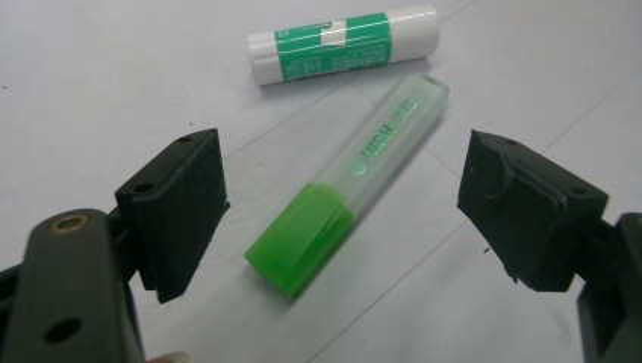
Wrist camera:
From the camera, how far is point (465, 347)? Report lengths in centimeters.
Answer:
around 11.6 centimeters
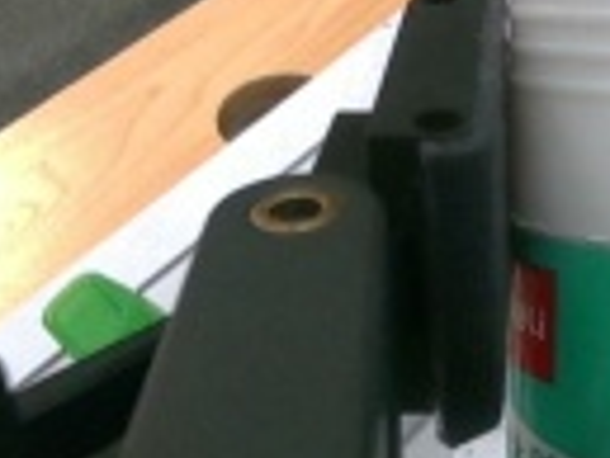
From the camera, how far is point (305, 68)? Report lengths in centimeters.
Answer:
around 45.5 centimeters
